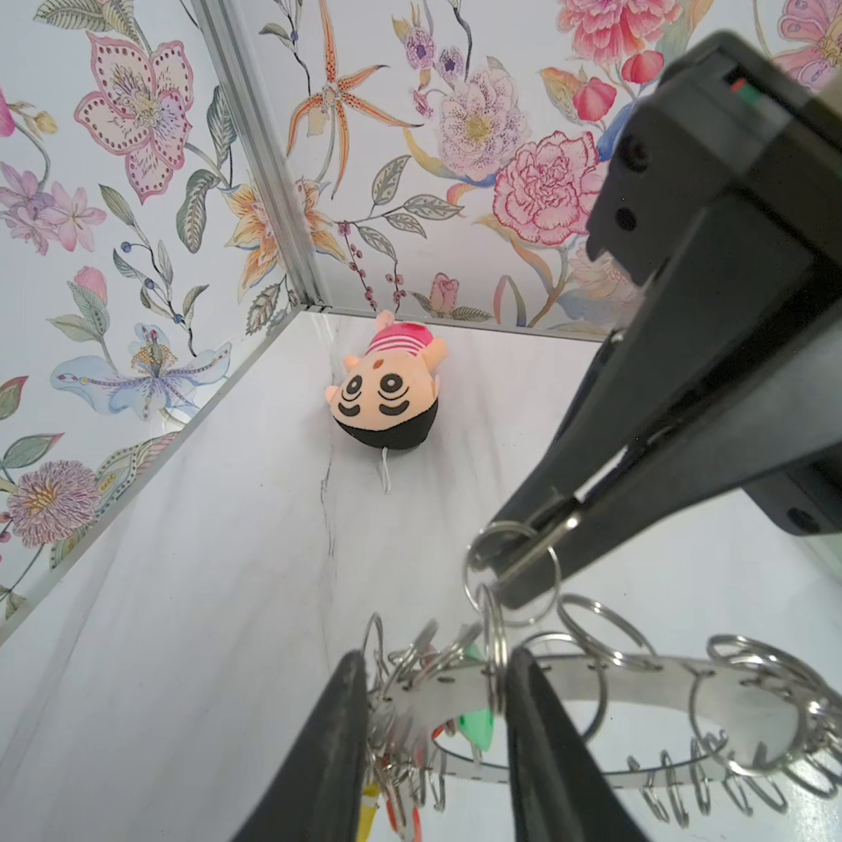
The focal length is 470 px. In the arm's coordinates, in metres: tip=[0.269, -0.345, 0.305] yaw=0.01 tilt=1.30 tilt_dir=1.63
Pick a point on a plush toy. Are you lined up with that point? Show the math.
Plush toy: at (385, 398)
Going straight down, the gripper lands at: (436, 693)
Error right in the picture: about -0.080 m
Error up in the picture: about 0.330 m
Picture right, in the arm's axes = (cos(yaw), sin(yaw)) = (cos(0.01), sin(0.01)) = (1.000, 0.010)
Picture up, in the arm's axes = (-sin(yaw), cos(yaw)) = (-0.010, 1.000)
Move = error right * picture right + error up * picture up = -0.080 * (1.000, 0.010) + 0.330 * (-0.010, 1.000) = (-0.083, 0.329) m
New position = tip + move = (0.269, -0.345) + (-0.083, 0.329) = (0.186, -0.016) m
Length of the move = sqrt((-0.083)^2 + 0.329^2) = 0.339 m
Lined up (within 0.02 m)? 0.339 >= 0.02, so no
